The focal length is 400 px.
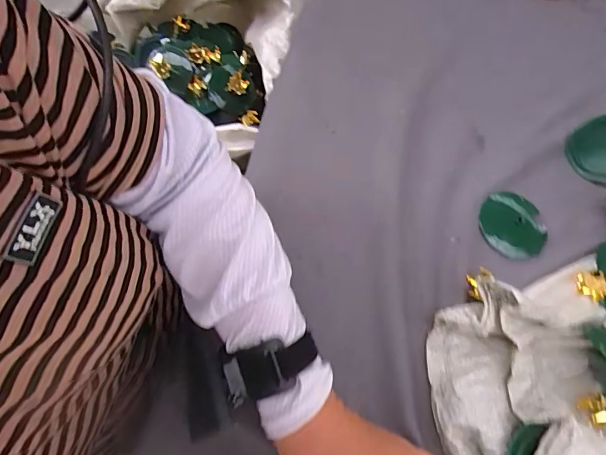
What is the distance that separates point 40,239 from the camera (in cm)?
20.7

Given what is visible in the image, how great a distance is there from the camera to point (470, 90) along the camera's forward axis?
1.558 ft

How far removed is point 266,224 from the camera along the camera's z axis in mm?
311

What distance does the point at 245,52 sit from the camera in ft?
2.266

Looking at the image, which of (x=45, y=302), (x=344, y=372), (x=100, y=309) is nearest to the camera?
(x=45, y=302)

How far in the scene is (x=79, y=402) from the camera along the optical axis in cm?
27.9

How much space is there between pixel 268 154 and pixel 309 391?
0.430m

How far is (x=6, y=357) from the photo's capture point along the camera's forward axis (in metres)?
0.209

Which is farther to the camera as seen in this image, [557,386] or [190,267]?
[557,386]

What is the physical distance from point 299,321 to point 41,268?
0.554 feet

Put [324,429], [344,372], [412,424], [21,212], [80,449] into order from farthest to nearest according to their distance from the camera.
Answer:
1. [344,372]
2. [412,424]
3. [80,449]
4. [324,429]
5. [21,212]

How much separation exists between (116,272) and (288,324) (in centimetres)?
11.6

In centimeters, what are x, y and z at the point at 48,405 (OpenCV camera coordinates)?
(-14.5, 10.1, 24.6)

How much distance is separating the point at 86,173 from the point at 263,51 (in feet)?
1.669

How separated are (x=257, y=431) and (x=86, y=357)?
0.153 m

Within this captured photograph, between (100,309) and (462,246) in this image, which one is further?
(462,246)

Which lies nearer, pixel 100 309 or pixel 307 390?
pixel 100 309

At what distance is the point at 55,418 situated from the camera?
25.8cm

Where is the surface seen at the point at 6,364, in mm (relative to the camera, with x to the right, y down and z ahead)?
(-144, 66, 210)

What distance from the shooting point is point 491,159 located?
1.494ft

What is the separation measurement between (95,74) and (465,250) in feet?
1.204

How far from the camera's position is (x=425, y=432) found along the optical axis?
356 mm

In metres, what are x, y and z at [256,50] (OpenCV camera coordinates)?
(-0.078, -0.305, 0.675)
